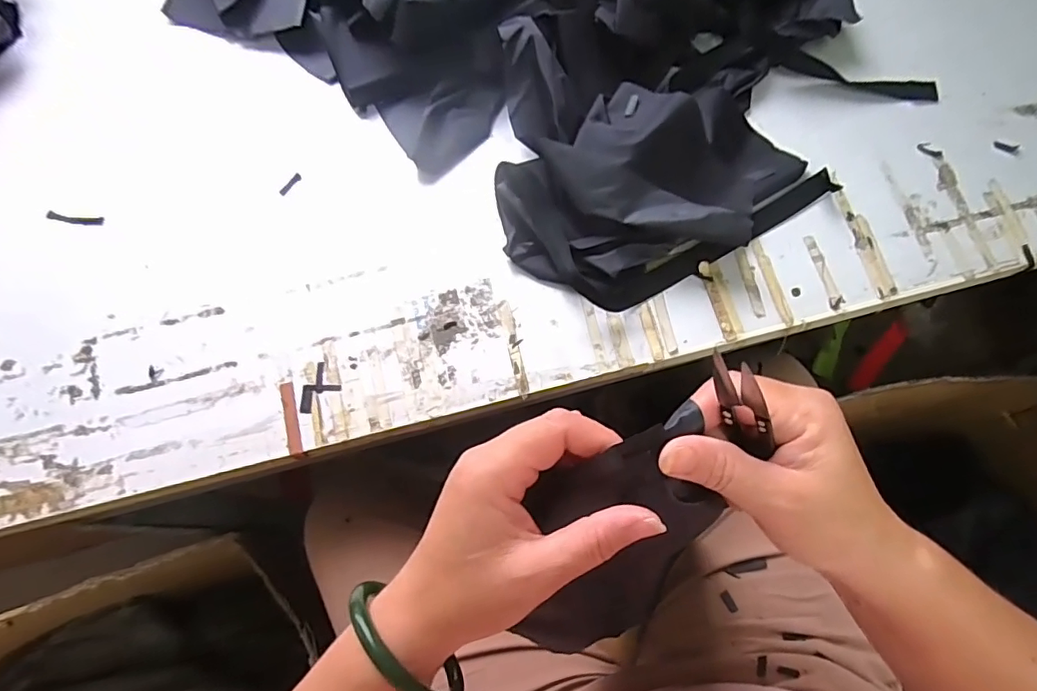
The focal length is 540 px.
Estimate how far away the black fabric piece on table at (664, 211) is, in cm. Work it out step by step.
Edges: (514, 266), (749, 124)
True size: about 23.2 cm
Size in pixels = sqrt((749 - 514)^2 + (266 - 124)^2) = 275 px
Depth = focal length * true size / size in pixels = 540 * 23.2 / 275 = 45.6 cm
